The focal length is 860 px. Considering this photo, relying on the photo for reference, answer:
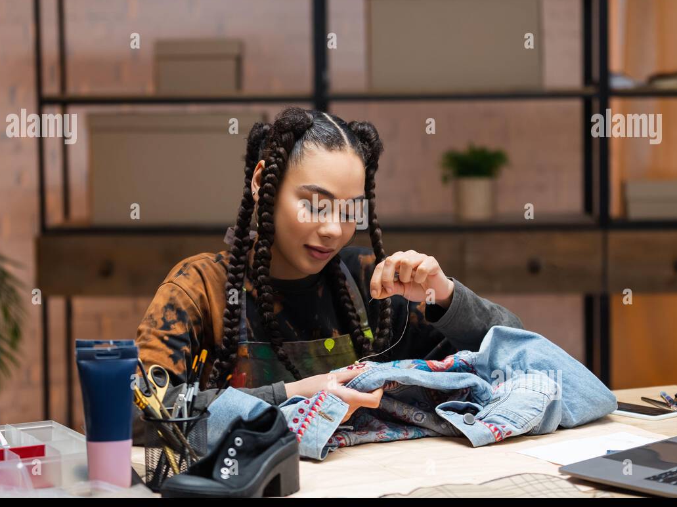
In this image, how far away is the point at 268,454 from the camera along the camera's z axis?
988 millimetres

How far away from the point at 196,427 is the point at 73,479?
0.15 m

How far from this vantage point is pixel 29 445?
1.05 meters

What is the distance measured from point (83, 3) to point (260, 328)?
2.57 meters

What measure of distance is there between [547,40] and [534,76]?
695mm

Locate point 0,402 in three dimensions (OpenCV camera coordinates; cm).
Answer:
(-141, 62, 359)

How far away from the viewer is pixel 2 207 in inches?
140

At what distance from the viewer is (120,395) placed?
38.9 inches

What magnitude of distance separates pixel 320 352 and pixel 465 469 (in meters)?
0.52

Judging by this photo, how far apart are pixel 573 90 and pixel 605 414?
6.46 ft

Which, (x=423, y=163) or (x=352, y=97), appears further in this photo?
(x=423, y=163)

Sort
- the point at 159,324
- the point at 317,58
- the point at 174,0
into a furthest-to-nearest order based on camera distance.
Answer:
the point at 174,0 → the point at 317,58 → the point at 159,324

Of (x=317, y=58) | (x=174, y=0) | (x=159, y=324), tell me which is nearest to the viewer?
(x=159, y=324)

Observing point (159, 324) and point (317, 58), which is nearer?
point (159, 324)

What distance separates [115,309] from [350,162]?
8.05 feet

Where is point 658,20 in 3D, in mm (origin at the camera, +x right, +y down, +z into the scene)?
(1372, -1003, 3692)

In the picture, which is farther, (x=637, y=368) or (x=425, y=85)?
(x=637, y=368)

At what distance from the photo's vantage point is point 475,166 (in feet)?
10.6

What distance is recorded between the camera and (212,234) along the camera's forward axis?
3.07 m

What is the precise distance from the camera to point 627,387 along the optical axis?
3.89 m

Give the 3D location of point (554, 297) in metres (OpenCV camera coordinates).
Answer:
(0.95, 0.19, 3.82)

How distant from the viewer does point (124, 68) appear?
3.65m
